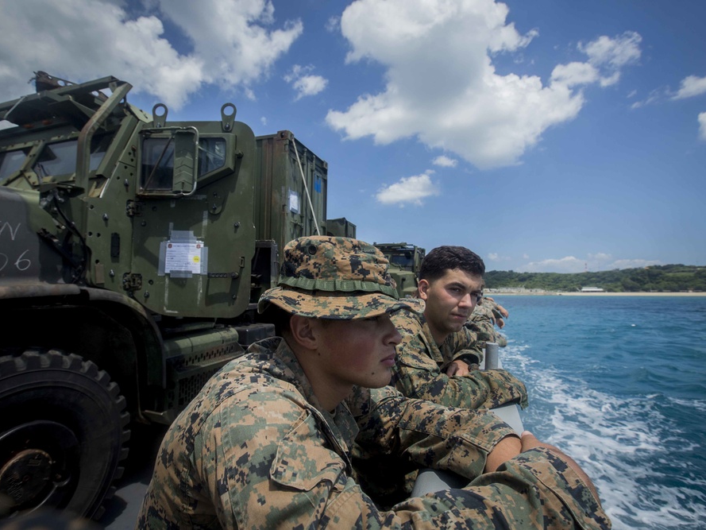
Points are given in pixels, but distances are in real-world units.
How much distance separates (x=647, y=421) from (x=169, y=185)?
343 inches

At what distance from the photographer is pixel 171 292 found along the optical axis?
154 inches

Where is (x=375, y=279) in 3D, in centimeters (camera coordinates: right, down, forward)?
(8, 5, 144)

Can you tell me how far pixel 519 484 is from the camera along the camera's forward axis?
44.9 inches

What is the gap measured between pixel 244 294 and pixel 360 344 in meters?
3.09

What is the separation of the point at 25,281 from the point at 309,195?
13.9ft

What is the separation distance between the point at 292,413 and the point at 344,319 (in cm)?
34

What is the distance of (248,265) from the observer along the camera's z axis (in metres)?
4.21

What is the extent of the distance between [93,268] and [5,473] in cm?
158

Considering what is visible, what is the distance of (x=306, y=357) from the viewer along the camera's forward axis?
4.71 feet

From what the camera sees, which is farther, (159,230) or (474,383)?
(159,230)

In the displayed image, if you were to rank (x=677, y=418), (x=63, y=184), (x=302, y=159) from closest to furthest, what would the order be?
1. (x=63, y=184)
2. (x=302, y=159)
3. (x=677, y=418)

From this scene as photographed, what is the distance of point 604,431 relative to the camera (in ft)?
22.9

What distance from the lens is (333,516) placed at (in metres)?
0.90

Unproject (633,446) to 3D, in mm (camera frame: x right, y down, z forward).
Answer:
(4247, 2759, 6314)

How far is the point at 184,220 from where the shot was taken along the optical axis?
13.1 feet

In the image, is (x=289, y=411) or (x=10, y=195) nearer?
(x=289, y=411)

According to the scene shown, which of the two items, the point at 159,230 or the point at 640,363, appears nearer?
the point at 159,230

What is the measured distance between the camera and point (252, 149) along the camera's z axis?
168 inches

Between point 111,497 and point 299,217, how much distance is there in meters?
4.08

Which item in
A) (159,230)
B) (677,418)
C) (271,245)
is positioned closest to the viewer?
(159,230)

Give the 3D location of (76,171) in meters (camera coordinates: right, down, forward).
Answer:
(-2.35, -0.80, 3.42)

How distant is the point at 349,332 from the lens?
4.49ft
